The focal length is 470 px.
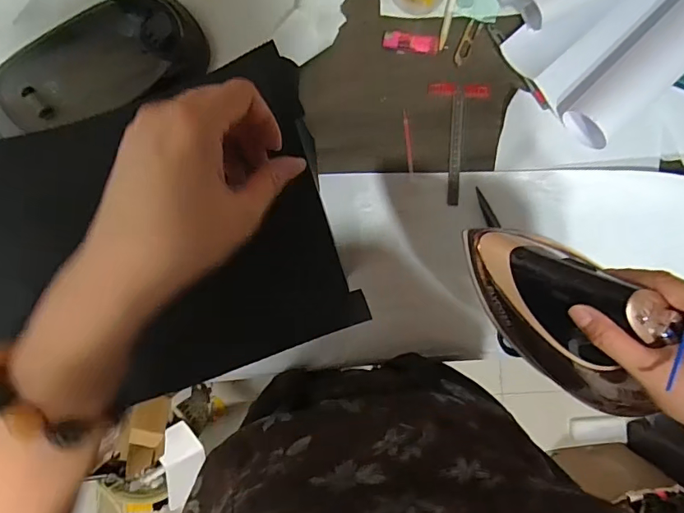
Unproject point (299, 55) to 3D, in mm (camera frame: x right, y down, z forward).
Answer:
(-57, -271, 634)

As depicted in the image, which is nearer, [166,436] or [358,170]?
[358,170]

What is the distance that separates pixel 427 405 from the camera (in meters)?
0.39

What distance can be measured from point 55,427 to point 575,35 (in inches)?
28.04

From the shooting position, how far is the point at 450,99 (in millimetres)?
656

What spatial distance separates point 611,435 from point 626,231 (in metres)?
0.89

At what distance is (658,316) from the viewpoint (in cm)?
31.9

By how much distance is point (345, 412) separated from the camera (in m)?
0.39

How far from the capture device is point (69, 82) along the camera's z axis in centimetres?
60.8

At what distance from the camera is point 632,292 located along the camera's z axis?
0.32 metres

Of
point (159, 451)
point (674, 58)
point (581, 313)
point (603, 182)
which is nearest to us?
point (581, 313)

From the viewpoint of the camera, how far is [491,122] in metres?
0.65

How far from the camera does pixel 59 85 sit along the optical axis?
599mm

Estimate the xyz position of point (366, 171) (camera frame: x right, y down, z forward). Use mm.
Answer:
(33, -117, 648)

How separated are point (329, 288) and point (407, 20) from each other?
497mm

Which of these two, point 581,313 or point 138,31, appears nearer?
point 581,313

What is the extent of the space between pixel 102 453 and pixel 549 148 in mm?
1097

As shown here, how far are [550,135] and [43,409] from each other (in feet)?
2.13

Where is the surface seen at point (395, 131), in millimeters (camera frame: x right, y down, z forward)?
(74, -175, 654)

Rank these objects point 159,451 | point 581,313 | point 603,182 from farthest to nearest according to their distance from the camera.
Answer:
point 159,451
point 603,182
point 581,313

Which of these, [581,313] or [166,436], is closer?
[581,313]

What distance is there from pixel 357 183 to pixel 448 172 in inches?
5.14

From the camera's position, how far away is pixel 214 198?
0.23 metres
